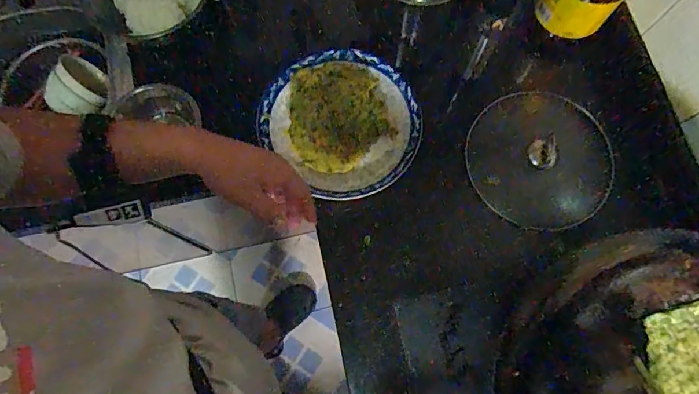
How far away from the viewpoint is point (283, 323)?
4.659 ft

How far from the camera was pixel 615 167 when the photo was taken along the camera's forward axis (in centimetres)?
69.0

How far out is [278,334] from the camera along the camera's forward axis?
4.643ft

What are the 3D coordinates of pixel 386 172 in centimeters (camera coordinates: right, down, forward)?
(6.0, -3.9, 71.2)

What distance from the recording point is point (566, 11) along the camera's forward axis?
27.86 inches

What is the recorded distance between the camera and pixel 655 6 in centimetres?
65.6

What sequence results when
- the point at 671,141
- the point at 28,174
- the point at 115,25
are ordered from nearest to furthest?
the point at 28,174 → the point at 671,141 → the point at 115,25

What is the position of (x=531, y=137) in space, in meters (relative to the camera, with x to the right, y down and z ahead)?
(0.300, -0.098, 0.728)

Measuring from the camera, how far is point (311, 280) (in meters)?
1.441

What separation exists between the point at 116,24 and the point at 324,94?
41.4cm

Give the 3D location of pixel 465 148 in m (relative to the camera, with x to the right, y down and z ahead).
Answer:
(0.187, -0.078, 0.712)

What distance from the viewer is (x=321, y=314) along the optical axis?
141.7cm

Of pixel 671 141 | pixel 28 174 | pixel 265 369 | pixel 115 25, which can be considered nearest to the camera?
pixel 28 174

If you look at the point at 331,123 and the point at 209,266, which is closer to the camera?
the point at 331,123

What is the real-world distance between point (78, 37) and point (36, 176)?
0.493 meters

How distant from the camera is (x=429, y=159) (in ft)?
2.346

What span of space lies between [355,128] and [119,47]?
47.7cm

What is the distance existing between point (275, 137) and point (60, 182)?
33.6 cm

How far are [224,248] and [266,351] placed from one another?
356 mm

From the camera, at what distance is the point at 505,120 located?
0.739 meters

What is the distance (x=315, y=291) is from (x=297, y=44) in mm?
805

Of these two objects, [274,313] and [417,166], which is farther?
[274,313]

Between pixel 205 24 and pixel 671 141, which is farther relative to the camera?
pixel 205 24
